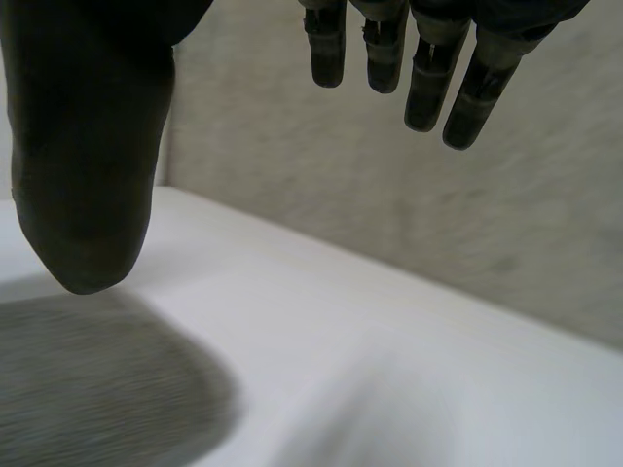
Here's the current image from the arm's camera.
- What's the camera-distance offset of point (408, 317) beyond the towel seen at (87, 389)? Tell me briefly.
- Along the optical axis, point (408, 317) is offset behind the towel seen at (87, 389) by 9 in.
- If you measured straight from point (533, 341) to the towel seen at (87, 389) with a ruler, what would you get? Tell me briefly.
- The Euclidean distance from point (533, 341) to the towel seen at (87, 389) measures 21 in.
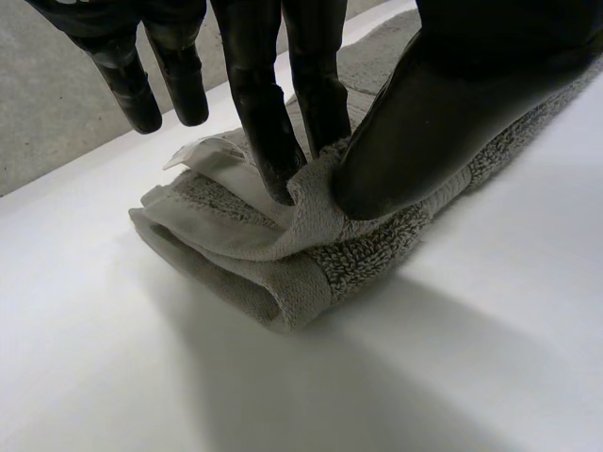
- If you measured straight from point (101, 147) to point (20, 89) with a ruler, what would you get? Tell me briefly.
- The Euclidean distance from point (101, 147) to point (20, 89) measures 5 in.
